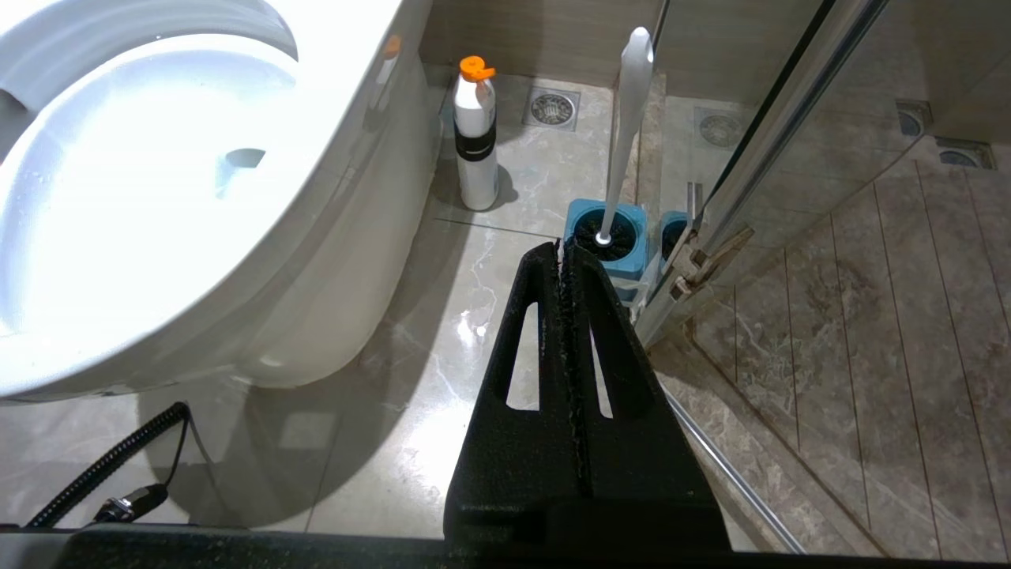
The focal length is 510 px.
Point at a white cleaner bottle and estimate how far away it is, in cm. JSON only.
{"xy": [475, 92], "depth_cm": 62.1}
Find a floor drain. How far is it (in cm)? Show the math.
Position in the image: (553, 103)
Endpoints: (526, 105), (576, 112)
Apparent size = √((576 − 526)² + (112 − 105)²) = 50 px
True size ≈ 9.6 cm
Depth = focal length × true size / apparent size = 510 × 9.6 / 50 = 97.9 cm
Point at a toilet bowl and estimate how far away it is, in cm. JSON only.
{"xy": [219, 137], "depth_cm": 60.6}
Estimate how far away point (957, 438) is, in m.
0.654
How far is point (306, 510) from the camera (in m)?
0.663
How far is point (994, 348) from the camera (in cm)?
70.4
